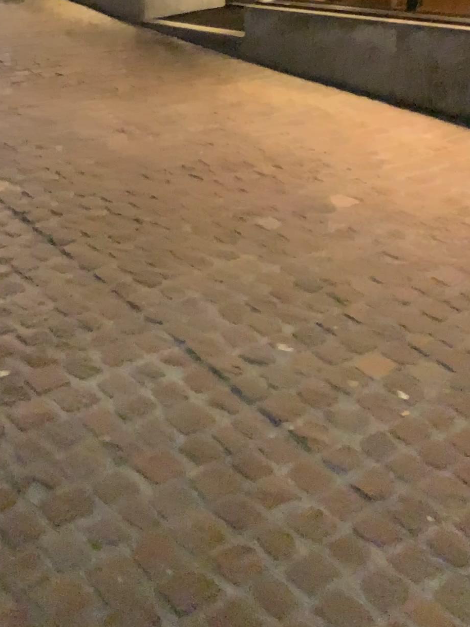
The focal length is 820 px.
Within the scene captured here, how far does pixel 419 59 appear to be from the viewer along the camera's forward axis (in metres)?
4.37

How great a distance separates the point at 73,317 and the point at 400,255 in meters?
1.18

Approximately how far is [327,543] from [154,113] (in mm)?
2860

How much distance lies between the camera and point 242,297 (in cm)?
259

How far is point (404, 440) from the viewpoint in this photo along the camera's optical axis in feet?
6.80

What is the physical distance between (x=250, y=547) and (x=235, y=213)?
5.37ft

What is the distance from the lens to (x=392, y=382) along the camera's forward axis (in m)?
2.27

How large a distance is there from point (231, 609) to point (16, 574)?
0.42 m

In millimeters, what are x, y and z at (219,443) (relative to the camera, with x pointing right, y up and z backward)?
(-38, -312, -2014)

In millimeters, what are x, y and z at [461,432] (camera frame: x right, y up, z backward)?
(564, -294, -2110)

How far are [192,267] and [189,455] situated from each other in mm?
913

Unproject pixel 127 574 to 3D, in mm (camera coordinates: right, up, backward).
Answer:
(-211, -507, -1643)

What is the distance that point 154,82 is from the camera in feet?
15.1

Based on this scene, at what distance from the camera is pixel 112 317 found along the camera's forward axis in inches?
96.4

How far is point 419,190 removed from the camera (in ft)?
11.3

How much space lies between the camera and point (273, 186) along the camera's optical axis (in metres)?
3.39

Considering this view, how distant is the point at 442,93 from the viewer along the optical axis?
433cm
